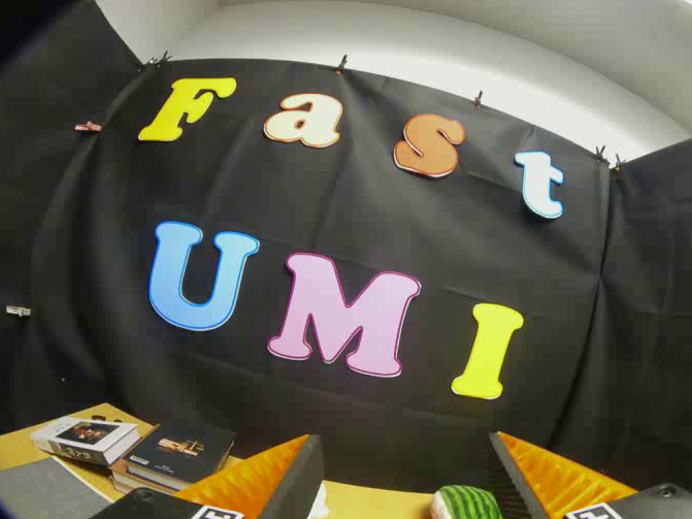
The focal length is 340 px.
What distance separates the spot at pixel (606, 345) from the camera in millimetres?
About 805 millimeters.
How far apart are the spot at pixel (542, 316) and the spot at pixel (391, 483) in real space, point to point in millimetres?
About 747 millimeters.
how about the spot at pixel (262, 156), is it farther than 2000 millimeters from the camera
No.
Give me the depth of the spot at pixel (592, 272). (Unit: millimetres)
About 930 millimeters.
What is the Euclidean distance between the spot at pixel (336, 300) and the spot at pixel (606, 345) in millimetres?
About 862 millimeters.
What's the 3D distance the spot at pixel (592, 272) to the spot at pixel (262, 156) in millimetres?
About 1144 millimeters.
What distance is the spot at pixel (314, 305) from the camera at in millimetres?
About 868 millimeters.
